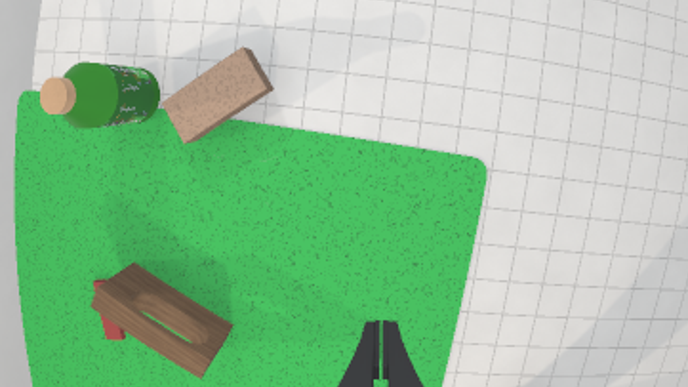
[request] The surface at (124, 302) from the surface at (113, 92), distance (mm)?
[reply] 203 millimetres
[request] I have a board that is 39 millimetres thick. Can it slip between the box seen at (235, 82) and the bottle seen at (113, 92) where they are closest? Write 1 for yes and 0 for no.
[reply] 0
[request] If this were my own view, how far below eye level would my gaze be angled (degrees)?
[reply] 78 degrees
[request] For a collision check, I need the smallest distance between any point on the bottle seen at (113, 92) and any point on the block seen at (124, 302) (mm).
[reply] 156 millimetres
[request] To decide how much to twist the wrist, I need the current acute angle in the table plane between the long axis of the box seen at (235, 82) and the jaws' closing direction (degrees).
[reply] 31 degrees
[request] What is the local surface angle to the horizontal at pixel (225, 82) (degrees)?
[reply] 0 degrees
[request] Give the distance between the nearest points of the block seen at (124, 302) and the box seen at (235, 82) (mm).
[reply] 160 millimetres
